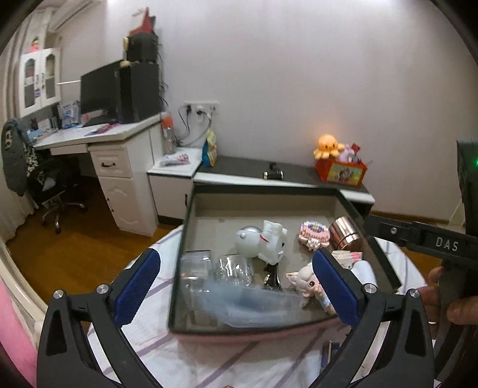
object width the white plush toy at [266, 243]: 6 cm.
real distance the white plush toy at [266, 243] to the dark monitor at [98, 93]: 154 cm.
the white plush toy at [266, 243] or the dark monitor at [98, 93] farther away: The dark monitor.
